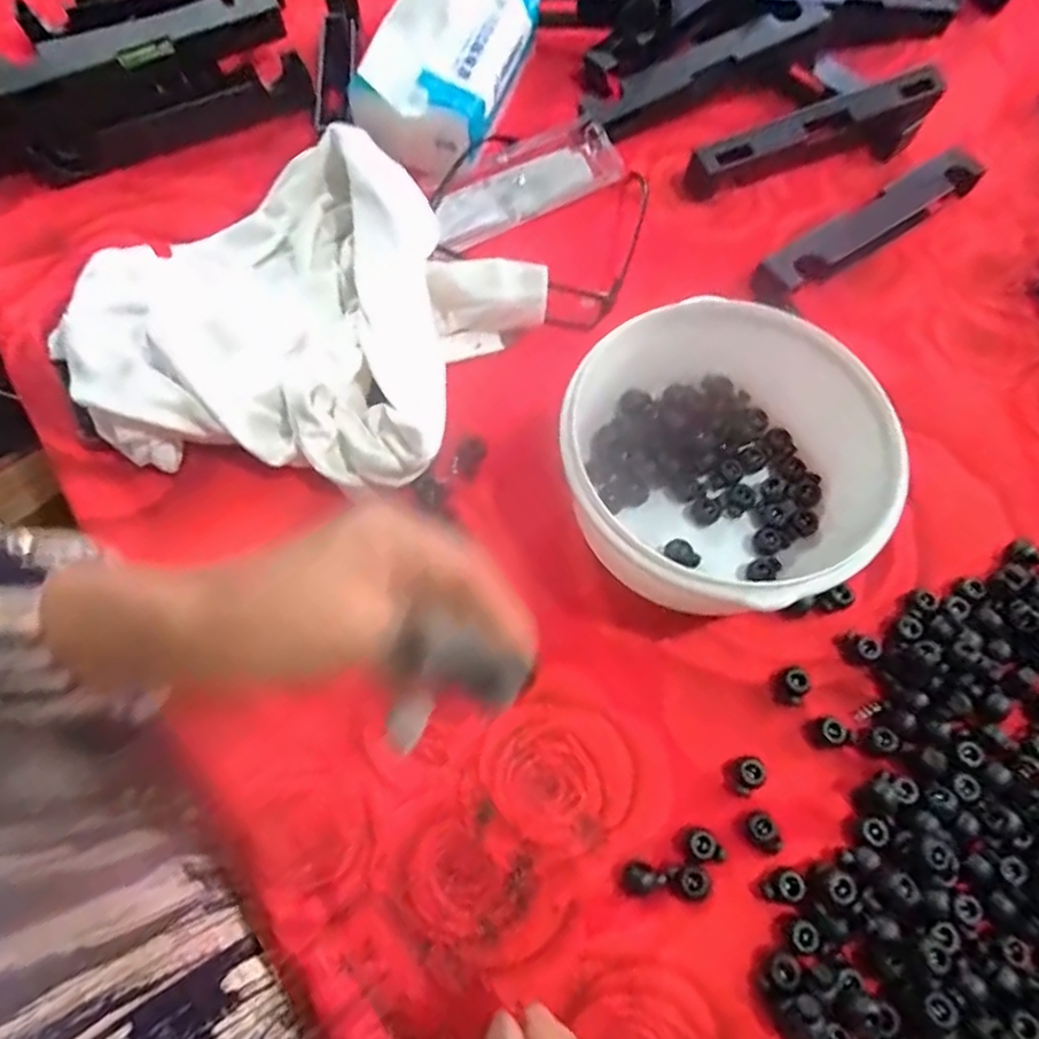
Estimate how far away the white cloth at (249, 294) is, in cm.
41.1
